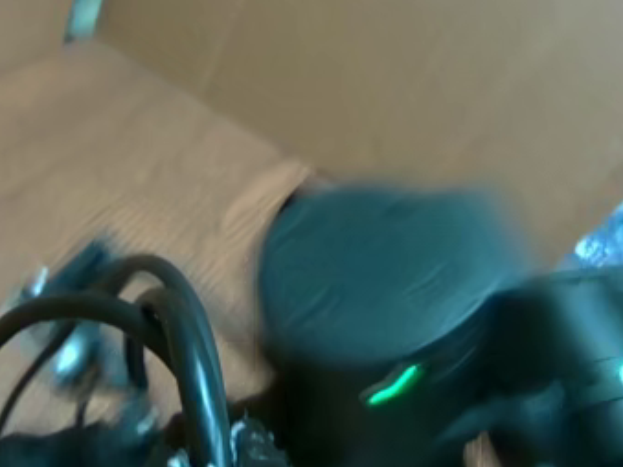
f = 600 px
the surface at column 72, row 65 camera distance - 865 millimetres.
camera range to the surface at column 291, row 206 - 165 millimetres.
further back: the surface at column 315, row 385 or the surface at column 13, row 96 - The surface at column 13, row 96.
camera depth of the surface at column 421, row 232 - 156 millimetres.
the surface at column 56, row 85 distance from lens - 810 millimetres.
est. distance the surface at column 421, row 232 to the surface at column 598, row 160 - 788 millimetres.
